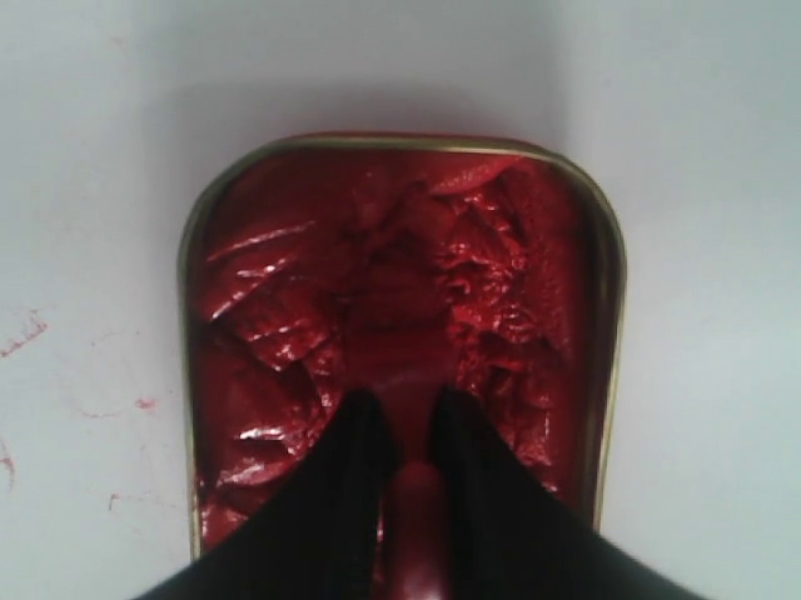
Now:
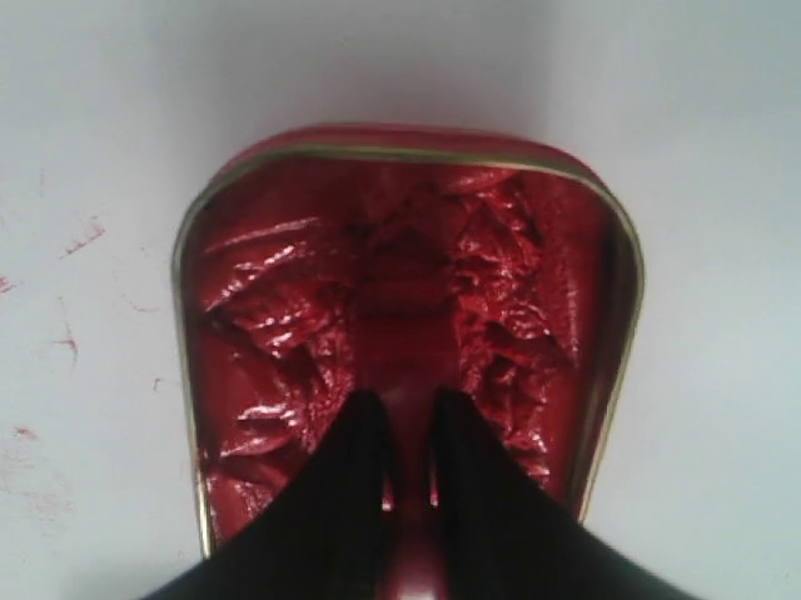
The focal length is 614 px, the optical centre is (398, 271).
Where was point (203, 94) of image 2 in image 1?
[117, 152]
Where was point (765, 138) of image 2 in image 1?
[798, 171]
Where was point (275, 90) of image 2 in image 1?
[215, 143]
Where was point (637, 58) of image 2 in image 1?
[655, 86]
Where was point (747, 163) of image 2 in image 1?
[780, 201]
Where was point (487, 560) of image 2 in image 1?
on the gripper
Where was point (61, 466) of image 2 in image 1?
out of view
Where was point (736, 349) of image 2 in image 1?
[774, 411]
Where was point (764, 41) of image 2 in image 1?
[793, 62]
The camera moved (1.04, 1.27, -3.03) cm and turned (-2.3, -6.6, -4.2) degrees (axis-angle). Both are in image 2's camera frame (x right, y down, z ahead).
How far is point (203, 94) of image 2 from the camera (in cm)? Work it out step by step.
In image 1: (117, 152)
Lens distortion: small
Without the rotation = (117, 152) rotated by (2.3, 6.6, 4.2) degrees = (206, 115)
Shift in y = 115 − 94 = 21 px
Pixels from centre = 115 − 271 = -156 px
Depth = (focal length × move down − pixels from centre × move ahead) ÷ shift = (614 × 1.27 − (-156) × (-3.03)) ÷ 21 = (779.78 − 472.68) ÷ 21 = 307.1 ÷ 21 = 14.6 cm
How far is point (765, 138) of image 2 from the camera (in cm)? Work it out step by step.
In image 1: (798, 171)
Lens distortion: small
Without the rotation = (798, 171) rotated by (2.3, 6.6, 4.2) degrees = (919, 171)
Shift in x = 919 − 765 = 154 px
Pixels from centre = 919 − 398 = 521 px
Depth = (focal length × move right − pixels from centre × move ahead) ÷ shift = (614 × 1.04 − 521 × (-3.03)) ÷ 154 = (638.56 − (-1578.63)) ÷ 154 = 2217.19 ÷ 154 = 14.4 cm
